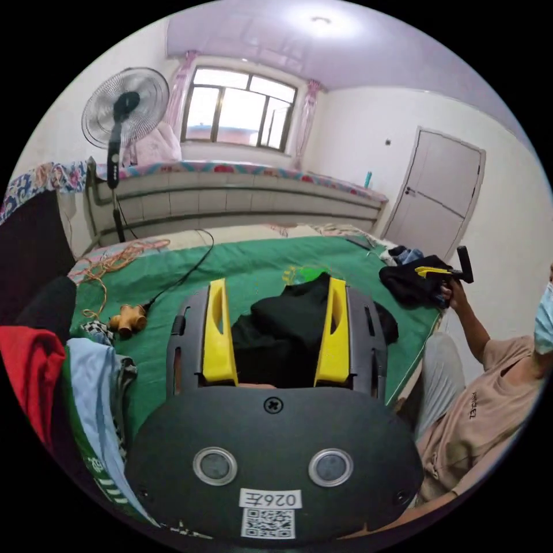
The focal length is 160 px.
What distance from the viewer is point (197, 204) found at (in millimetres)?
1069

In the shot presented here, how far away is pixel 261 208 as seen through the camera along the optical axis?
1355 millimetres

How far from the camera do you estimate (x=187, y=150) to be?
6.695 feet

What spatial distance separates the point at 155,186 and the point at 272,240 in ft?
3.141

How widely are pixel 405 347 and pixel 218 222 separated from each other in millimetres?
1420

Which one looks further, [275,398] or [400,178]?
[400,178]

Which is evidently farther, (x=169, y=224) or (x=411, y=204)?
(x=411, y=204)

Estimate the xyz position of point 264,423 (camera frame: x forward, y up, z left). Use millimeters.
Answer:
(40, -46, 4)

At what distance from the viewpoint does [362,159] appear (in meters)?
2.126

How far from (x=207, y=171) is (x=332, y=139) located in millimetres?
3067

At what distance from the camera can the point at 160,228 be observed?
3.337 feet

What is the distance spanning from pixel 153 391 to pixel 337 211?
7.101 feet

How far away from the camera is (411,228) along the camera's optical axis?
185.0 centimetres

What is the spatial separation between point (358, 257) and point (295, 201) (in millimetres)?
971

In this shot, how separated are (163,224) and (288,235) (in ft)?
3.160

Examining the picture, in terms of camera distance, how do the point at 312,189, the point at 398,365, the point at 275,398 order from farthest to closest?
the point at 312,189
the point at 398,365
the point at 275,398

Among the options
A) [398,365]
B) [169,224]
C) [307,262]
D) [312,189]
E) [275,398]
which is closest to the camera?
[275,398]

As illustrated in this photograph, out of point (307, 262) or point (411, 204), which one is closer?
point (307, 262)

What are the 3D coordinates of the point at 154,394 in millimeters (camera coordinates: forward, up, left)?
(202, -213, 233)

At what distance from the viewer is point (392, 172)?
1.789m

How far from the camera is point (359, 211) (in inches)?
79.12

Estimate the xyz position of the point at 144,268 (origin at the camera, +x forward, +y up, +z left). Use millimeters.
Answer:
(435, 41, 451)

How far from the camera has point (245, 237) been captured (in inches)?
29.51
